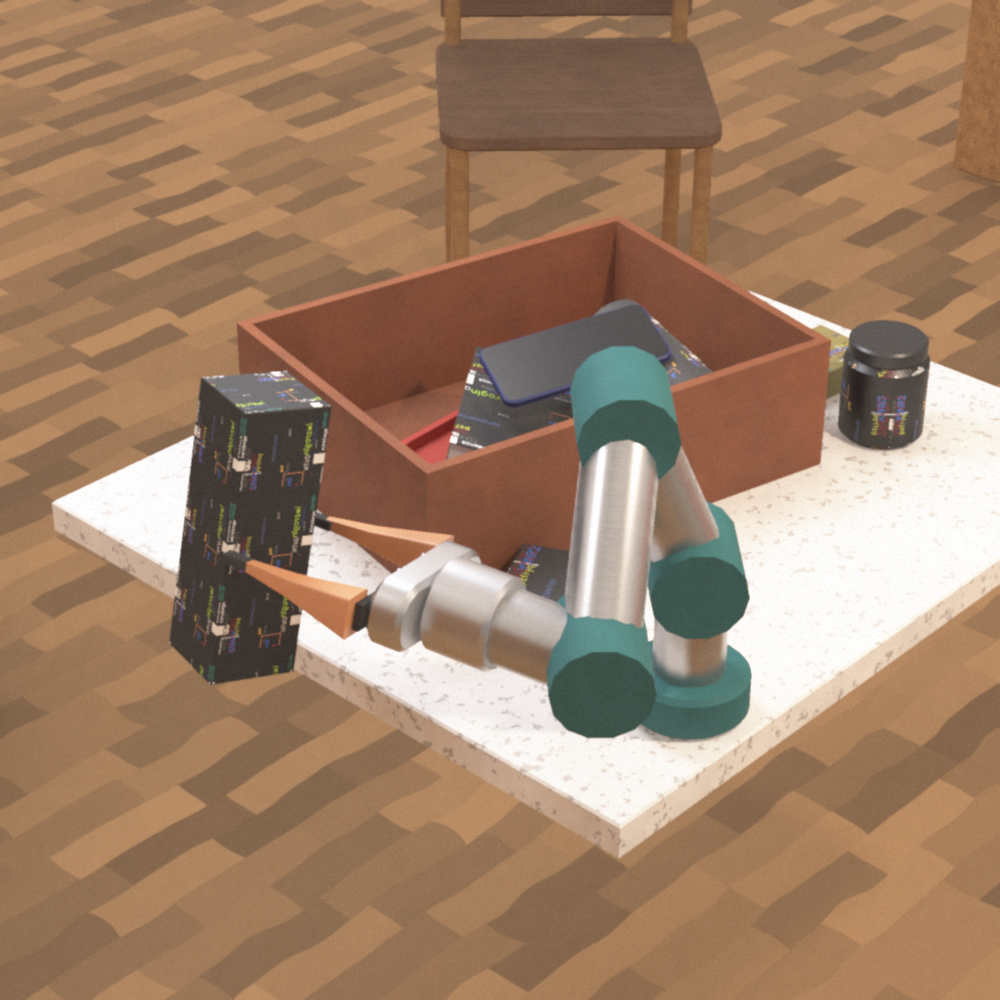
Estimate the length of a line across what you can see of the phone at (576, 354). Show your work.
True span ≈ 15.1 cm
Opposite edges: (491, 380), (657, 330)
Span in pixels = √((657 − 491)² + (380 − 330)²) = 173 px
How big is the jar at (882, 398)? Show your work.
True span ≈ 11.3 cm
Opposite edges: (877, 449), (891, 320)
Span in pixels = √((891 − 877)² + (449 − 320)²) = 130 px
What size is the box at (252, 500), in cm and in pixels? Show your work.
True span ≈ 21.9 cm
Opposite edges: (231, 681), (268, 373)
Span in pixels = √((268 − 231)² + (681 − 373)²) = 310 px
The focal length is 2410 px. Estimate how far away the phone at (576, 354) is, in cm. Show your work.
Distance from the camera = focal length × true span ÷ span in pixels = 2410 × 15.1 ÷ 173 = 210.4 cm
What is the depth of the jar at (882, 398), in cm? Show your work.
Distance from the camera = focal length × true span ÷ span in pixels = 2410 × 11.3 ÷ 130 = 209.5 cm
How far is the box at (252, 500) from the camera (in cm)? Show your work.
Distance from the camera = focal length × true span ÷ span in pixels = 2410 × 21.9 ÷ 310 = 170.3 cm
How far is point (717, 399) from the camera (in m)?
1.971
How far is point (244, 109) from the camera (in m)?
4.998
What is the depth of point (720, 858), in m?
2.949
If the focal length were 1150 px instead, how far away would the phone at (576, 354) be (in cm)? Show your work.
Distance from the camera = focal length × true span ÷ span in pixels = 1150 × 15.1 ÷ 173 = 100.4 cm
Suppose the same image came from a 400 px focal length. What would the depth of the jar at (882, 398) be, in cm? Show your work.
Distance from the camera = focal length × true span ÷ span in pixels = 400 × 11.3 ÷ 130 = 34.8 cm
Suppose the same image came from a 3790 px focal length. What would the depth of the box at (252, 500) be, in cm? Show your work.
Distance from the camera = focal length × true span ÷ span in pixels = 3790 × 21.9 ÷ 310 = 267.7 cm
